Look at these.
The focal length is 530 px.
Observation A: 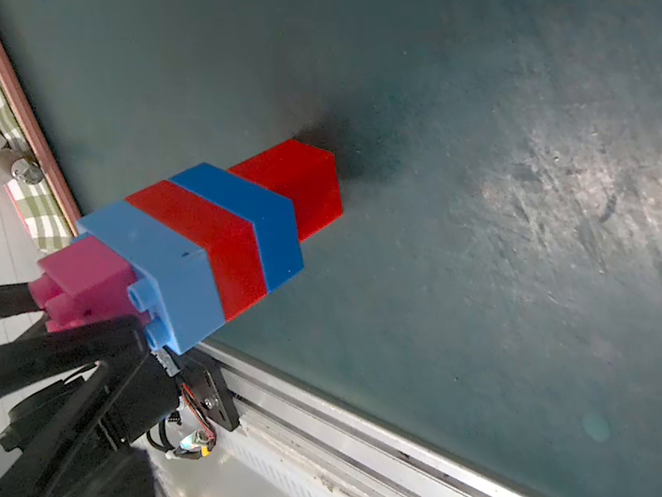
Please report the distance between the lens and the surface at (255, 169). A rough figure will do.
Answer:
0.24 m.
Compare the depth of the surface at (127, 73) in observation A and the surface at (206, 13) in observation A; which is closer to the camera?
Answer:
The surface at (206, 13) in observation A.
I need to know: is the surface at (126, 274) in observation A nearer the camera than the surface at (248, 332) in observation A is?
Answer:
Yes.
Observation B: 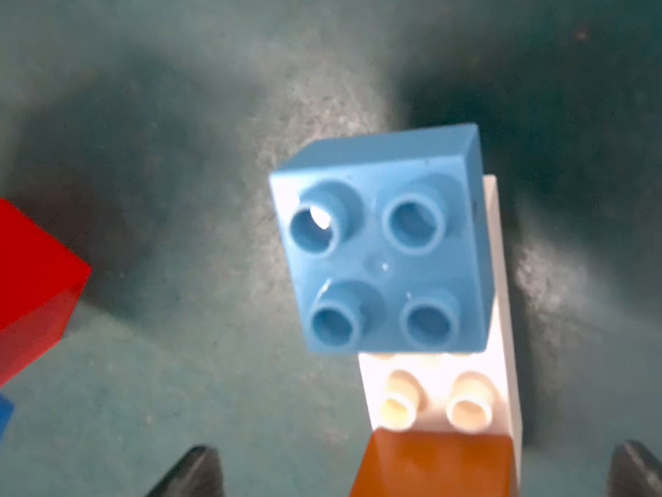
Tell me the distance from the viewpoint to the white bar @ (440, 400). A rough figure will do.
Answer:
0.11 m.
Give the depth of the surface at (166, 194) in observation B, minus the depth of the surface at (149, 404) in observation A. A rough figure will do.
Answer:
-0.38 m.
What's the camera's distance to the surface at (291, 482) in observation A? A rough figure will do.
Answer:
0.46 m.
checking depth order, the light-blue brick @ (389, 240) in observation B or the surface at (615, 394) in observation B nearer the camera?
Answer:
The light-blue brick @ (389, 240) in observation B.
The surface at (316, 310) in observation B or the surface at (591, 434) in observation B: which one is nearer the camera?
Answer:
The surface at (316, 310) in observation B.
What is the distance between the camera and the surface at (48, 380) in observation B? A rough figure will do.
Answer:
0.19 m.
